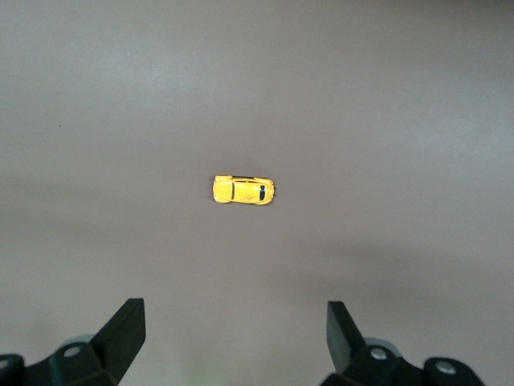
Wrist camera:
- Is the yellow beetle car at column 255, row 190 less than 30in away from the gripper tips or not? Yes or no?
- Yes.
